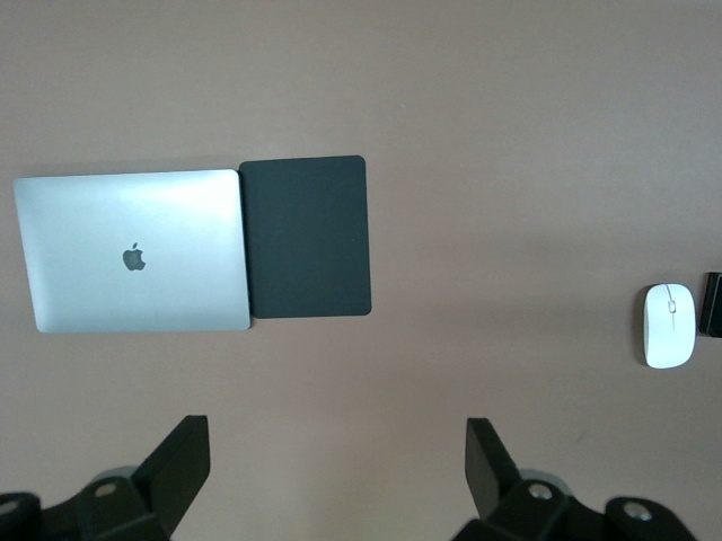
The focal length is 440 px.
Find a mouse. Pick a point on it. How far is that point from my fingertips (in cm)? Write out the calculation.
Where the fingertips would meet: pixel (337, 440), depth ≈ 16.4 cm
Mouse: pixel (668, 325), depth ≈ 55.0 cm
Forward = object depth − fingertip depth = 55.0 − 16.4 = 38.6 cm
Right of the fingertips ≈ 39.6 cm
Down from the fingertips ≈ 0.1 cm
Straight-line distance = √(forward² + right² + down²) = √(38.6² + 39.6² + 0.1²) = 55.3 cm
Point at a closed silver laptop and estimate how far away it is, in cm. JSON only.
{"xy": [133, 251], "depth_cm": 57.8}
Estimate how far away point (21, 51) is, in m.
0.548
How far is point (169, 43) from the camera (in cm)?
53.9
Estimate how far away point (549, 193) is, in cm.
55.2
